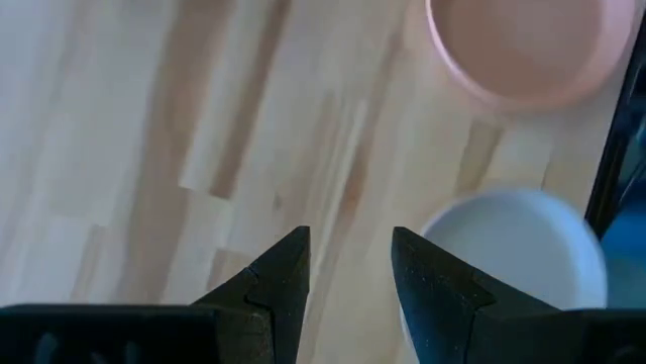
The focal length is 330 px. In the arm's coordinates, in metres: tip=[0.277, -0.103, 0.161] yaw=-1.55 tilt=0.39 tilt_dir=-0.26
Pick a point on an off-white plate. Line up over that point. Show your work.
Off-white plate: at (506, 252)
Spot straight below the gripper: (315, 213)
Gap right in the picture ≈ 0.177 m
Gap up in the picture ≈ -0.039 m
Picture right, in the arm's axes = (cos(yaw), sin(yaw)) = (cos(-1.55), sin(-1.55)) = (0.021, -1.000)
Picture up, in the arm's axes = (-sin(yaw), cos(yaw)) = (1.000, 0.021)
Move = gap right · picture right + gap up · picture up = 0.177 · (0.021, -1.000) + (-0.039) · (1.000, 0.021) = (-0.035, -0.178) m
Goal = tip + move = (0.277, -0.103) + (-0.035, -0.178) = (0.242, -0.281) m
Distance to move = √((-0.035)² + (-0.178)²) = 0.181 m
Lined up before moving (within 0.02 m)? 0.181 ≥ 0.02, so no
